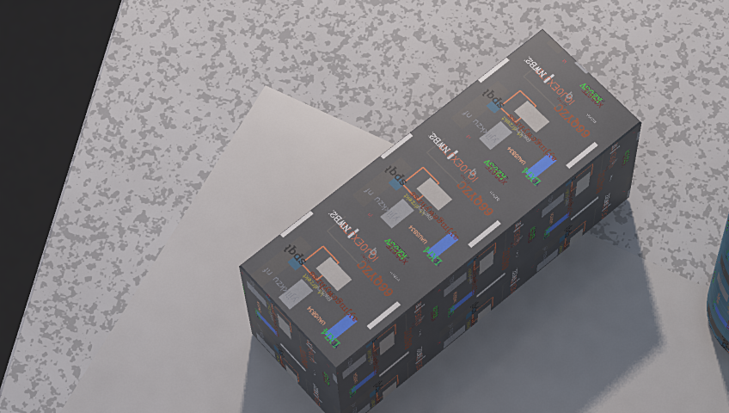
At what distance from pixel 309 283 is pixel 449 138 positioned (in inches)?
3.90

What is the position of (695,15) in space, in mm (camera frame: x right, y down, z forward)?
(175, -101, 1191)

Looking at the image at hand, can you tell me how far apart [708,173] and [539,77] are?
0.401 feet

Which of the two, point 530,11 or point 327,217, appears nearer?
point 327,217

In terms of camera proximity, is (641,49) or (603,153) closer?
(603,153)

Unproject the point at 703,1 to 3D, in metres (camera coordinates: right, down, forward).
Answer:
(0.180, -0.109, 1.195)

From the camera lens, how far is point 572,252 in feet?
3.712

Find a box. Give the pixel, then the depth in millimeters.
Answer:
[441,227], 1049 millimeters

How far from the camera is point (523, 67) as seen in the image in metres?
1.086

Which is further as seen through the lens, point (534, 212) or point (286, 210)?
point (286, 210)

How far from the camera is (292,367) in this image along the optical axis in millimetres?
1090

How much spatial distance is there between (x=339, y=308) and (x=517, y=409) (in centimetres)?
11.8

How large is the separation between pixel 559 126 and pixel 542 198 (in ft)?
0.129

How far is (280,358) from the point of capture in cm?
109.9

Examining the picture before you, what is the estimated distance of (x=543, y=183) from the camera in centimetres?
105.8

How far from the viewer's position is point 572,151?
3.494ft

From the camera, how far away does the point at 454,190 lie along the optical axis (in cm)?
105.8

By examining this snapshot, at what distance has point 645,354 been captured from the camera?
1106 mm
